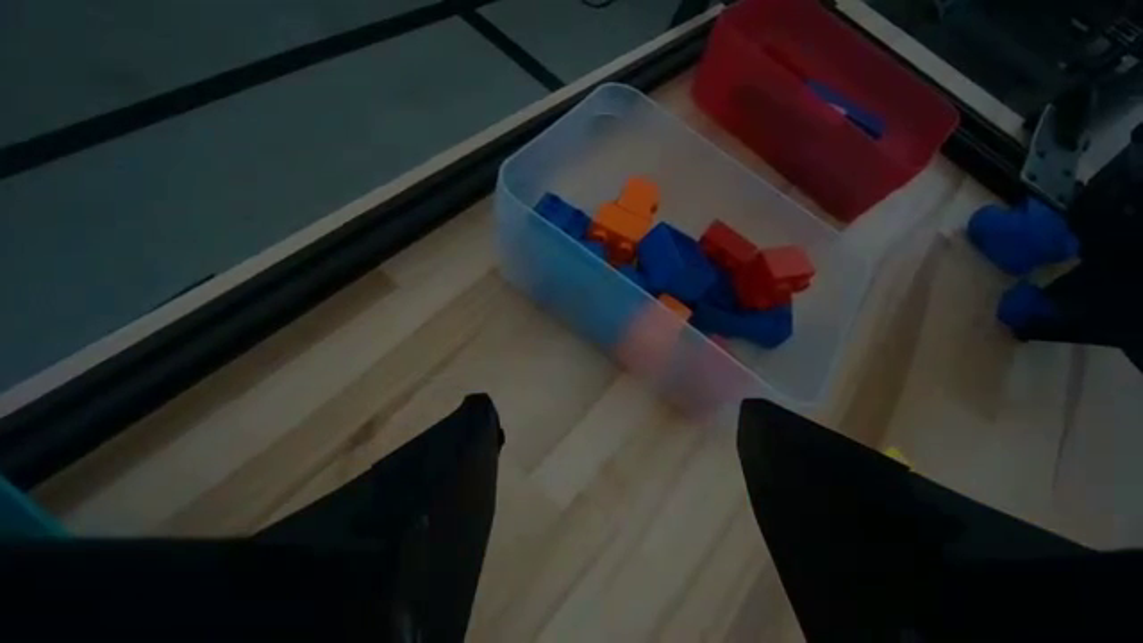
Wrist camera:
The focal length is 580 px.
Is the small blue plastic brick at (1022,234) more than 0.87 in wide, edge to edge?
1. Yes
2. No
1. Yes
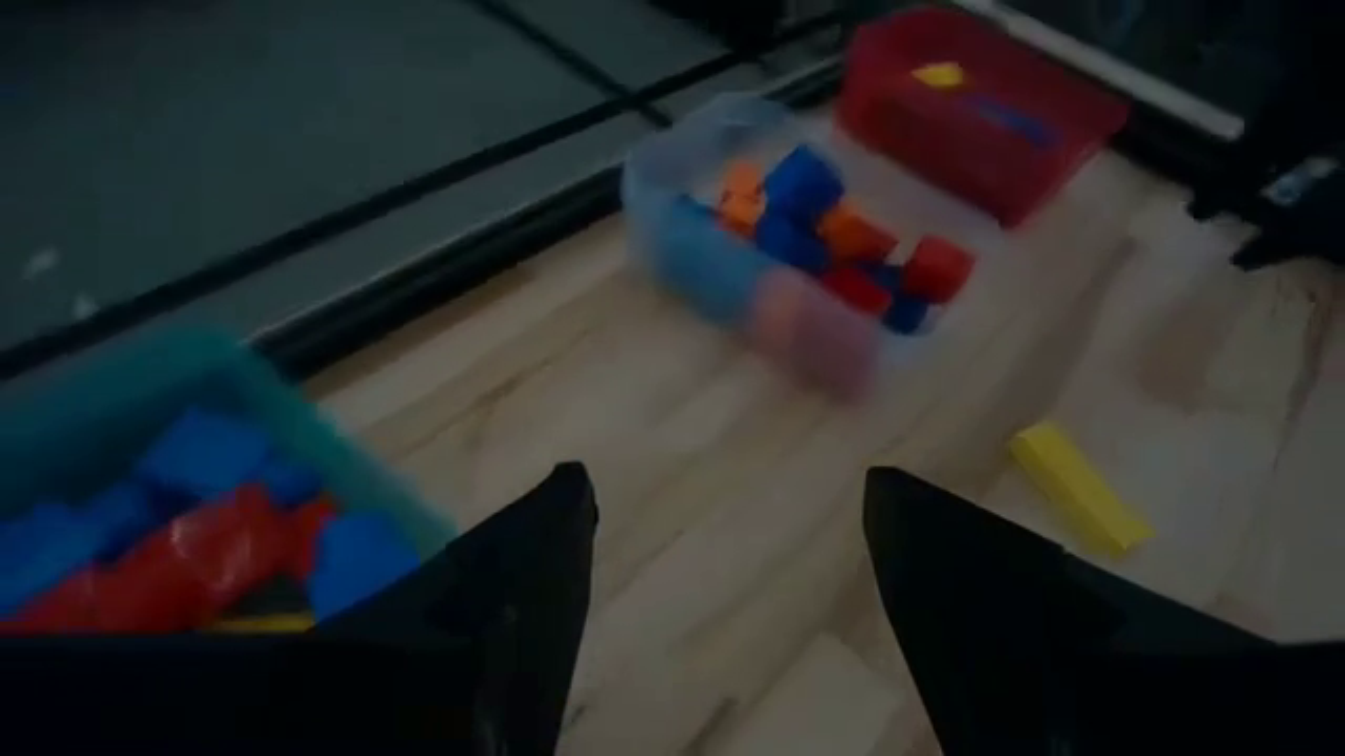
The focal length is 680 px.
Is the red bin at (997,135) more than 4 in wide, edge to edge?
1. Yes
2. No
1. Yes
